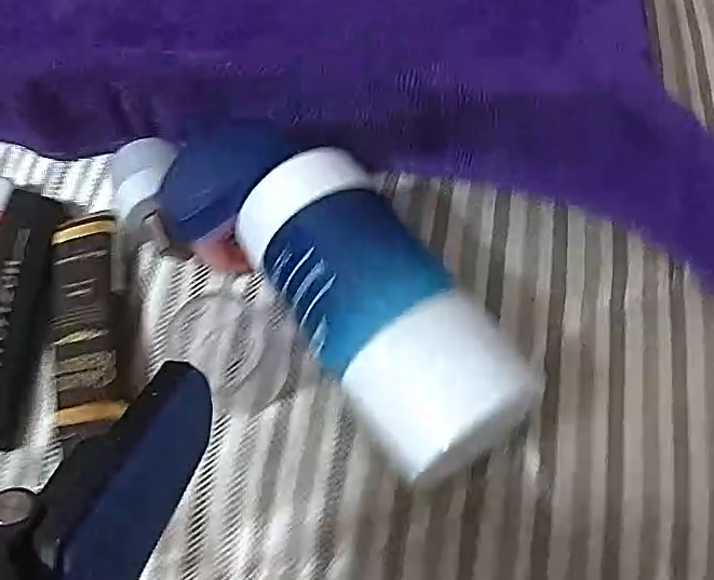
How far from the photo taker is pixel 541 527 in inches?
5.51

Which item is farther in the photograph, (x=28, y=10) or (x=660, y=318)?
(x=28, y=10)

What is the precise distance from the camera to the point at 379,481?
0.151m

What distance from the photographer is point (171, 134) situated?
18.7 cm

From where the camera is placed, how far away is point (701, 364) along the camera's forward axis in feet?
0.486

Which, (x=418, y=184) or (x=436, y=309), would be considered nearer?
(x=436, y=309)

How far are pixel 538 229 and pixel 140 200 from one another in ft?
0.353

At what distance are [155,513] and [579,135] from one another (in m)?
0.126

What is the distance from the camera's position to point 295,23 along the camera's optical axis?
0.218 m

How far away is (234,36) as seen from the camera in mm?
220

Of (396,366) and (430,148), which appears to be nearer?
(396,366)

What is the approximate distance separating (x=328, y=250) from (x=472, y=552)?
0.075m

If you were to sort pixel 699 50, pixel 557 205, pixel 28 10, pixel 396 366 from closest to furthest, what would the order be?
pixel 396 366 < pixel 557 205 < pixel 699 50 < pixel 28 10

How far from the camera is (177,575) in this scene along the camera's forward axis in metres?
0.148

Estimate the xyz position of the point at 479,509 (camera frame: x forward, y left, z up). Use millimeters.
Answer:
(144, -26, -51)

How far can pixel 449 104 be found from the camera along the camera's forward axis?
6.15 inches

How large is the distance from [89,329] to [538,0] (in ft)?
0.586

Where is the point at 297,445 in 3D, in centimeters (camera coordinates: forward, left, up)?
(15.8, 1.5, -3.8)

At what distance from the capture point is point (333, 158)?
0.511 feet

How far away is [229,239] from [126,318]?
0.041 m

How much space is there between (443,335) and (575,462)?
0.048m

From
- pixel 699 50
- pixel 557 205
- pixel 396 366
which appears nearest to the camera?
pixel 396 366

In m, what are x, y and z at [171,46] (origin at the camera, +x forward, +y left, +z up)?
(0.222, 0.070, 0.084)
